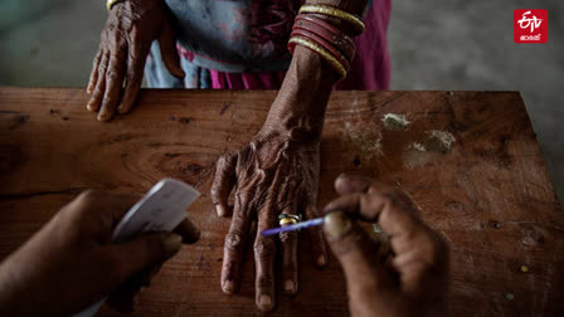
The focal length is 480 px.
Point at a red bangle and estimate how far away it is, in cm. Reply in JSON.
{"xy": [326, 34], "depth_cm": 46.1}
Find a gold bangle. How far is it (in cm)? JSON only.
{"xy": [334, 13], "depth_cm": 45.6}
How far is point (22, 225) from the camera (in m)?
0.429
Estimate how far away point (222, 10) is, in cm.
53.7
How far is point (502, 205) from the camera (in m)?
0.437
